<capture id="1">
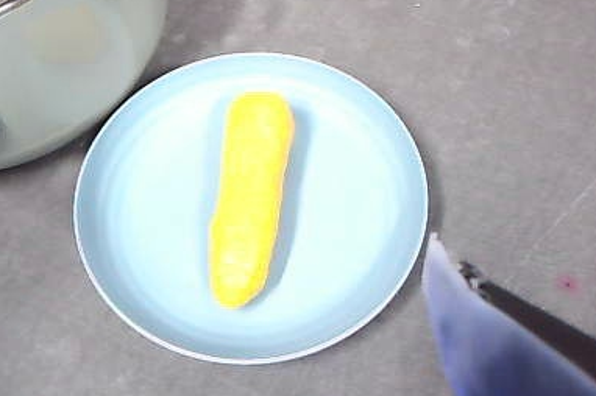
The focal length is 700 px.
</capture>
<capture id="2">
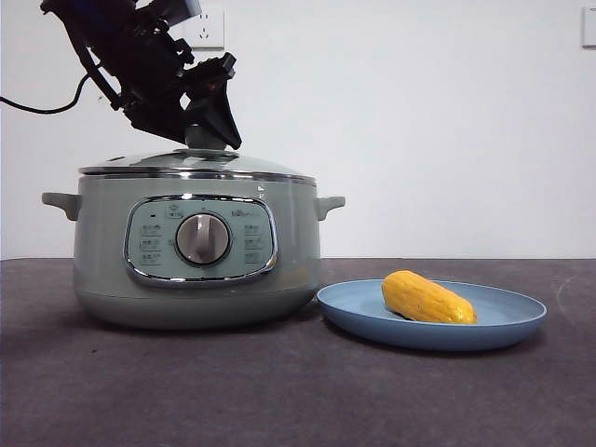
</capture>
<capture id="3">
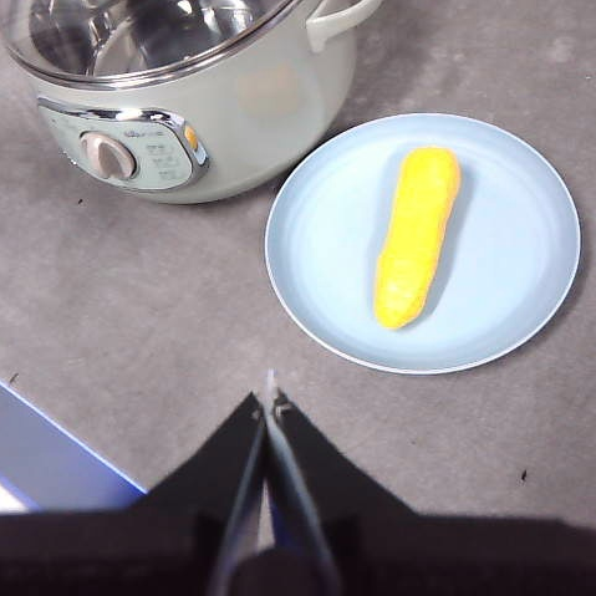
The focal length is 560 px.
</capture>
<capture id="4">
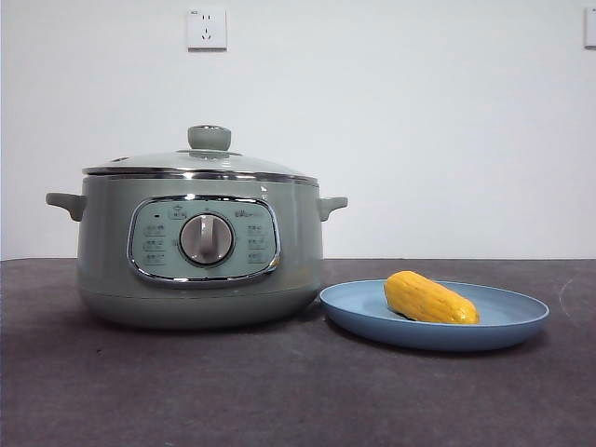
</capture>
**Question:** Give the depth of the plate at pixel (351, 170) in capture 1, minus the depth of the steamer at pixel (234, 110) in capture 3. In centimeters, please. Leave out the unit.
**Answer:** 6.4

